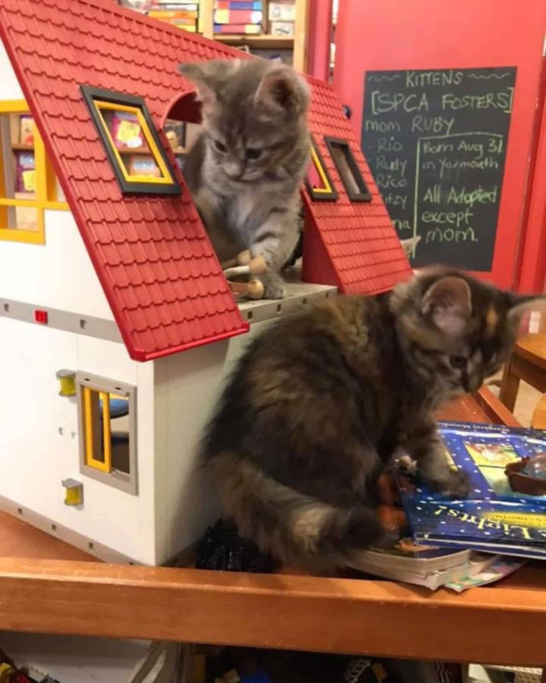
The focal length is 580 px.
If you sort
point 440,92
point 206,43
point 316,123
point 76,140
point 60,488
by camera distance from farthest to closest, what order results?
point 440,92 → point 316,123 → point 206,43 → point 60,488 → point 76,140

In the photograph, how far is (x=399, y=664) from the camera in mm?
1073

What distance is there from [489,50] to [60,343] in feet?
8.06

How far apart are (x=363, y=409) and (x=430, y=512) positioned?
17 cm

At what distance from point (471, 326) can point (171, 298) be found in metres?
0.41

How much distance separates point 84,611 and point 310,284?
25.6 inches

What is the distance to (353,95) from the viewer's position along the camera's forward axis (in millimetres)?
2754

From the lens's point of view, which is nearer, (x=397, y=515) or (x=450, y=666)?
(x=397, y=515)

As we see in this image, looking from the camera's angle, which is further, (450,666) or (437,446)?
(450,666)

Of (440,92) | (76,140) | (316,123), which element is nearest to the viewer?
(76,140)

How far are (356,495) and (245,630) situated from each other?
21cm

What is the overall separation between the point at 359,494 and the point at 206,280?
0.35 m

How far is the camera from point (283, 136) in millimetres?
910

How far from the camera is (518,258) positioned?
2.65 meters

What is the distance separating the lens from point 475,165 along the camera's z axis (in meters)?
2.62

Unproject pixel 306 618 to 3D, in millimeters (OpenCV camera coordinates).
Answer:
(41, 335, 704)

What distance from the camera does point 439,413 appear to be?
38.3 inches

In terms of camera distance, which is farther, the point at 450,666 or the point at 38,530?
the point at 450,666

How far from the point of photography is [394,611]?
69cm

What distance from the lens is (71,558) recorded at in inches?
31.8

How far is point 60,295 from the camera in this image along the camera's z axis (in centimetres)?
76

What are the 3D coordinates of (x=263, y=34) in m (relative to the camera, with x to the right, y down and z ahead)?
(-0.04, -1.39, 2.64)

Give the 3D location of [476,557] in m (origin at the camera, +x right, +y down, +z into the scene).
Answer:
(0.26, 0.28, 0.76)
